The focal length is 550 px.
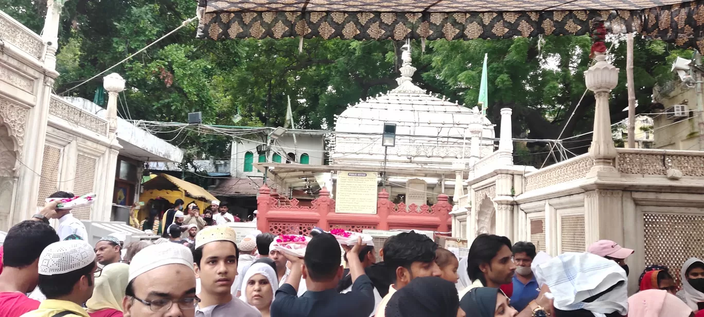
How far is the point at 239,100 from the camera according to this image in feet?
103

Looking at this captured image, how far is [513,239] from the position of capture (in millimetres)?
10328

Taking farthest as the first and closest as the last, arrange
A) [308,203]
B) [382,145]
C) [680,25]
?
[308,203] → [382,145] → [680,25]

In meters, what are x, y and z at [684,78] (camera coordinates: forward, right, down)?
(14.43, 8.71, -2.11)

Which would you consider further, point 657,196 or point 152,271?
point 657,196

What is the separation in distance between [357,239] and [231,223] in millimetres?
9938

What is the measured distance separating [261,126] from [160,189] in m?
8.30

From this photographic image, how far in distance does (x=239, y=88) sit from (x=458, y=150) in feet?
47.2

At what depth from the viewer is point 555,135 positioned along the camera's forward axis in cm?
2289

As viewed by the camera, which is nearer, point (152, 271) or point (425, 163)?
point (152, 271)

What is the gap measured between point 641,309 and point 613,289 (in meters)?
1.24

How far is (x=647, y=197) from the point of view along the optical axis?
719 cm

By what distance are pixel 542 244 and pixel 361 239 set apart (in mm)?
6231

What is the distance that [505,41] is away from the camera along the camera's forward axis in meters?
19.7

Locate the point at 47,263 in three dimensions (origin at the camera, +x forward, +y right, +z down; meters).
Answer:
(2.69, -1.49, 0.52)

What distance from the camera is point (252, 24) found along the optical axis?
18.2 feet

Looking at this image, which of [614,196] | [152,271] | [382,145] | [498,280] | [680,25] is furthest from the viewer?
[382,145]

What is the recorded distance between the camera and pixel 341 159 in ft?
71.5

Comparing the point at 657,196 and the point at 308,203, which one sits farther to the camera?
the point at 308,203

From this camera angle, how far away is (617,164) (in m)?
7.23

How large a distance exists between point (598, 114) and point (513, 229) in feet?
12.6

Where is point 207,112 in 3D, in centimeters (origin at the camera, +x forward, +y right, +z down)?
(2194, -576, -185)

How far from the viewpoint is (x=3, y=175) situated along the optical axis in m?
10.1
